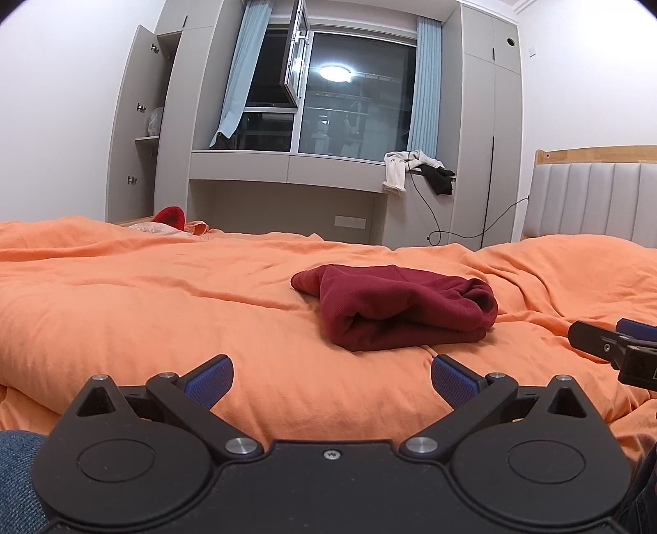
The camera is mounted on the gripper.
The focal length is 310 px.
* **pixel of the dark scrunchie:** not found
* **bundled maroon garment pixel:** column 400, row 310
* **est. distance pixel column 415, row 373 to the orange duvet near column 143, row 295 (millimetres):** 313
